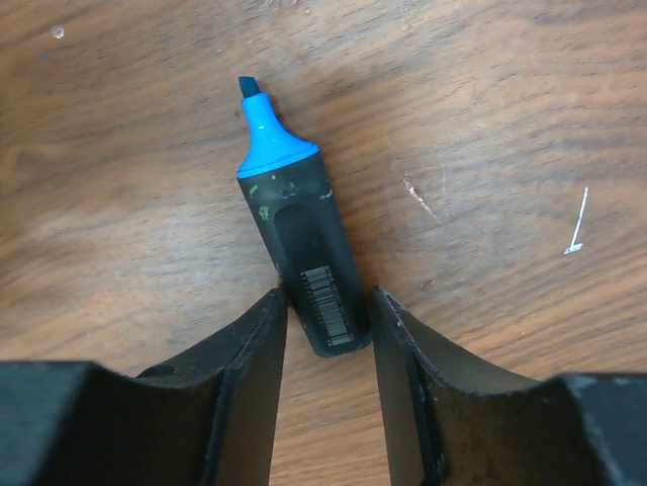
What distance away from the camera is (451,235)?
5.59 inches

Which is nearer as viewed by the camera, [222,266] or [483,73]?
[483,73]

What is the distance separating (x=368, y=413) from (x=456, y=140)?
119mm

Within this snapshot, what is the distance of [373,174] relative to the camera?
0.135 m

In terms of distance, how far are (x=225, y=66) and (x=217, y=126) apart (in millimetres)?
19

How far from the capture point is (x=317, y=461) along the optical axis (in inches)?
7.32

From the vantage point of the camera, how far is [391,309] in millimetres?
119

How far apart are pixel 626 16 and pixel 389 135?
0.075m

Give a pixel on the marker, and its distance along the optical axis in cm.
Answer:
[298,233], 12.7 cm

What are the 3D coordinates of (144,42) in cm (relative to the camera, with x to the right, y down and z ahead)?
(-5.8, -6.4, 12.1)

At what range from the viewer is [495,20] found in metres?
0.117

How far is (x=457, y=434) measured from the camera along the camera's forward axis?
55mm

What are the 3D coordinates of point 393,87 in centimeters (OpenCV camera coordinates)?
(2.0, -5.1, 12.4)

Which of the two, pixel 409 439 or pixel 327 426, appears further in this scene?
pixel 327 426

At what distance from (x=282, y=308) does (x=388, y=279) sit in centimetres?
4.2

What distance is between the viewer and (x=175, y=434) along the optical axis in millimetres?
52

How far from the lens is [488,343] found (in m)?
0.159

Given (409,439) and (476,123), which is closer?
(409,439)
